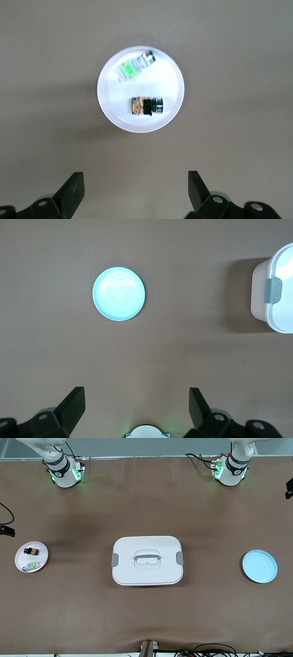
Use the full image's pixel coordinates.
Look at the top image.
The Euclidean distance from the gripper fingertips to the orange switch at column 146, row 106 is 218 mm.
